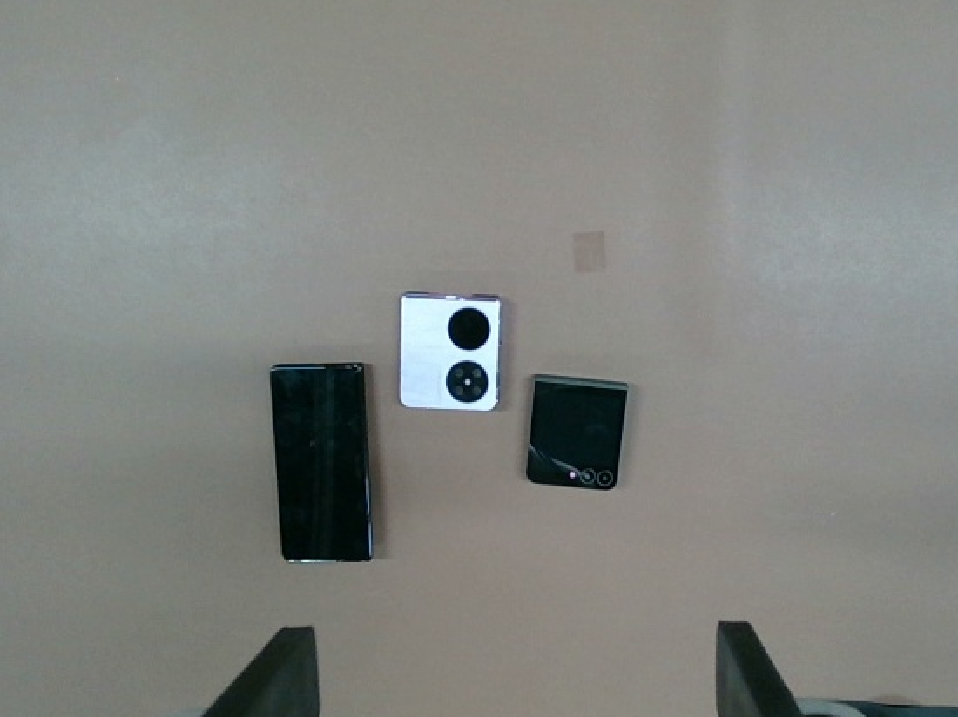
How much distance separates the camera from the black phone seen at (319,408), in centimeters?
51.8 cm.
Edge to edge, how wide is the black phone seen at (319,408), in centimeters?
7.2 cm.
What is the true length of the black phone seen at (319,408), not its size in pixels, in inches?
6.2 in.
